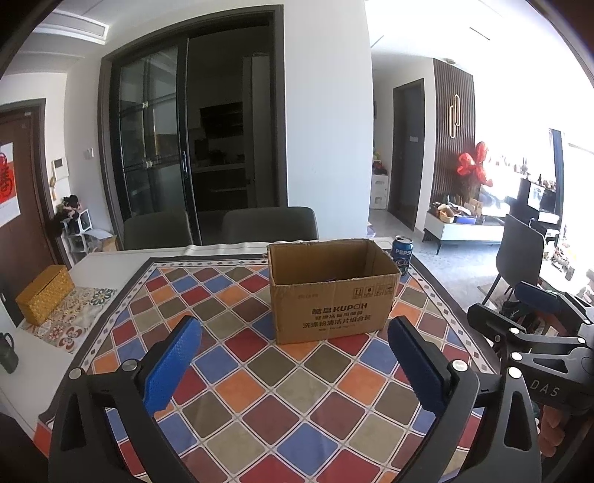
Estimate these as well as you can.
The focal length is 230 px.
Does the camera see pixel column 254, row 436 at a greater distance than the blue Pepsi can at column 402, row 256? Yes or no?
No.

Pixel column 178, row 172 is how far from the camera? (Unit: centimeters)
About 152.1 cm.

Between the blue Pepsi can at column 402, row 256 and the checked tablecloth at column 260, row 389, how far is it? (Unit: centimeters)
About 49.2 cm.

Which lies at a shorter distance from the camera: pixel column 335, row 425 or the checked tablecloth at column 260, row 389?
Pixel column 335, row 425.

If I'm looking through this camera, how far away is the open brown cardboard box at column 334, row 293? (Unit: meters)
About 0.370 m.

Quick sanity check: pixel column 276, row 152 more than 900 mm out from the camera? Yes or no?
Yes.

